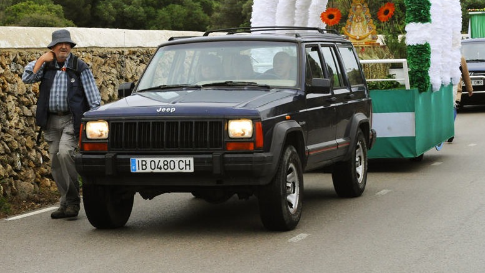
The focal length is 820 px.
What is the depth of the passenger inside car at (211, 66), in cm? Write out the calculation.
Opposite edges: (196, 73), (223, 73)
Real size: about 27.8 cm
Size in the image = 223 - 196 = 27 px
Distance = focal length * real size / size in the image = 820 * 27.8 / 27 = 844.3 cm
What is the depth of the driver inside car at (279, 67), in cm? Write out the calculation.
Opposite edges: (263, 73), (296, 73)
Real size: about 33.5 cm
Size in the image = 296 - 263 = 33 px
Distance = focal length * real size / size in the image = 820 * 33.5 / 33 = 832.4 cm
